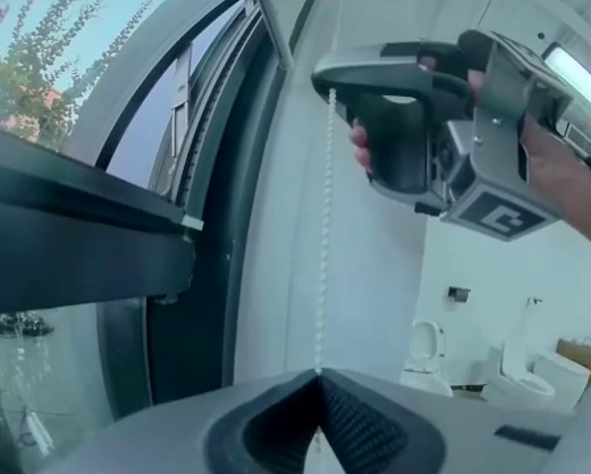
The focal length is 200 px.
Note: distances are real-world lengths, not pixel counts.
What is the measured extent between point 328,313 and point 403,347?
108mm

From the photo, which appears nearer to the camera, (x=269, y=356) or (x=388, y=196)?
(x=388, y=196)

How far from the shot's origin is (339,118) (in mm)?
271

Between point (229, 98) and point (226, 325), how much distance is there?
0.924 ft

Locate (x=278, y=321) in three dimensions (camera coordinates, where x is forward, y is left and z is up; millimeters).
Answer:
(240, 24, -107)

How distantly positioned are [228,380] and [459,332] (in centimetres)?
214.8

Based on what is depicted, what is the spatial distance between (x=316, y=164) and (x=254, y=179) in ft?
0.275

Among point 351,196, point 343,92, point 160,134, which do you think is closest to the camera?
point 343,92

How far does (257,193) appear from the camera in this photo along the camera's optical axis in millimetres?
273

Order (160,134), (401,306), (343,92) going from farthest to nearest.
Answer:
(160,134) → (401,306) → (343,92)

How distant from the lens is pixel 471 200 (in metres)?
0.089

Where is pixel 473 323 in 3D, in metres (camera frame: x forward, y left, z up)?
(1.373, -1.741, -0.783)

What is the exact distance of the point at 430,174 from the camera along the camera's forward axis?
12.4cm

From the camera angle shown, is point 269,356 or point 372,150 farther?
point 269,356

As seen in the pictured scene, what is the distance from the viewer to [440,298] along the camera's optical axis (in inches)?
58.94

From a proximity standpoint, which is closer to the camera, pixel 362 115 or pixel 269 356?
pixel 362 115

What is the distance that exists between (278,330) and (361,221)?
17.5cm

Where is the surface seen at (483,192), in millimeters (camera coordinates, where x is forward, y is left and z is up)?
(78, -95, 27)

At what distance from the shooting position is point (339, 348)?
21.9 cm

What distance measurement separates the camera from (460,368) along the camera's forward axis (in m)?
1.304

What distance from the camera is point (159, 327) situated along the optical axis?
231 millimetres

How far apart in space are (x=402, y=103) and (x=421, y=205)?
0.280ft

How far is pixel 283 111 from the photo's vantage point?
29.1cm
